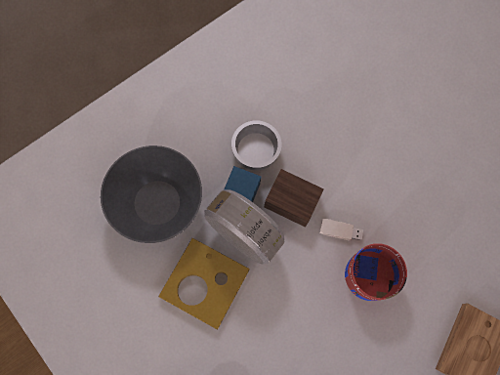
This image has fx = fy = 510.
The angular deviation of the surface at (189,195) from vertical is 40°.
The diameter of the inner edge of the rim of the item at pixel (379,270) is 2 inches.
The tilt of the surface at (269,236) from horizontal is 43°.
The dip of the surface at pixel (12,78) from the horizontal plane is 90°.
